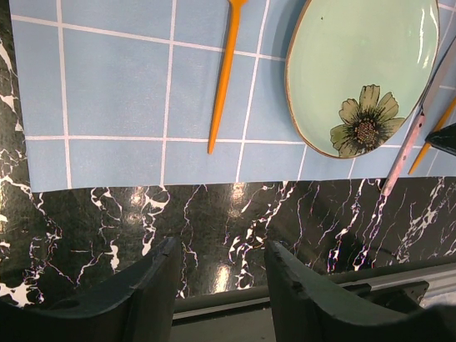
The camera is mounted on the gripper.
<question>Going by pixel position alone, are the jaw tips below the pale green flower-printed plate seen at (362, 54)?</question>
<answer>Yes.</answer>
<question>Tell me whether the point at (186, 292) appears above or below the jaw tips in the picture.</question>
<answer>Below.</answer>
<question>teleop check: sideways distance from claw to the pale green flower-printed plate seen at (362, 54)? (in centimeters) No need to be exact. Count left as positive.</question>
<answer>-14</answer>
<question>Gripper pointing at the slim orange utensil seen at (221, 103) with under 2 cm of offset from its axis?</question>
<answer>No.</answer>
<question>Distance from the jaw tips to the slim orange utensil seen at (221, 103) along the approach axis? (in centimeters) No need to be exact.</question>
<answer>18</answer>
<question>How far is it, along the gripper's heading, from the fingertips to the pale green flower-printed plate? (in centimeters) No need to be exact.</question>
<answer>26</answer>
